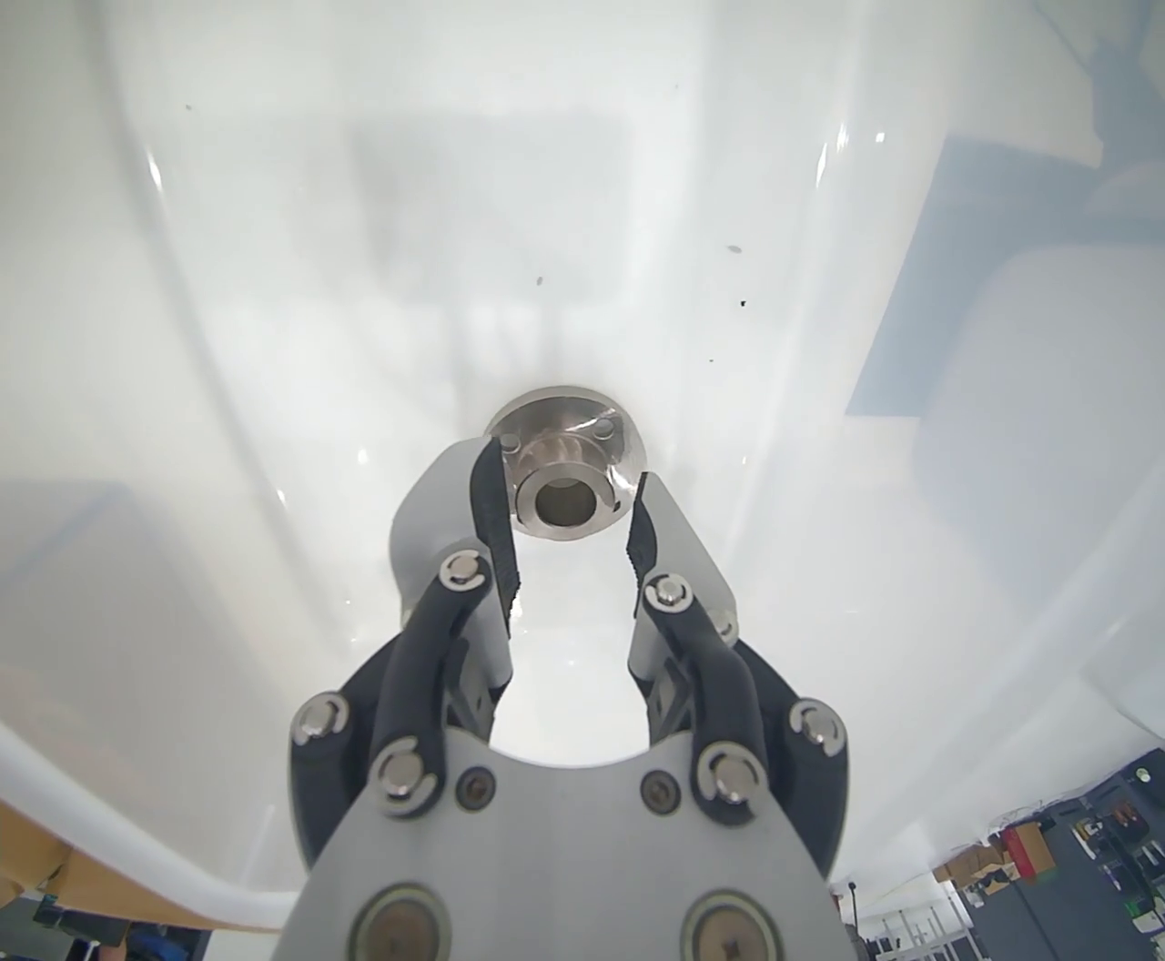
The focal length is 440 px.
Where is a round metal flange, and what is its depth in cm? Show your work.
Location: (572, 449)
Opposite edges: (549, 388), (592, 532)
Span in the image = √((592 − 549)² + (532 − 388)²) = 150 px
Actual span ≈ 4.8 cm
Distance = focal length × actual span / span in the image = 440 × 4.8 / 150 = 14.1 cm
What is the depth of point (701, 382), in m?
0.14
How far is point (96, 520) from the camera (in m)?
0.15
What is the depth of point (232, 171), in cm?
10.0
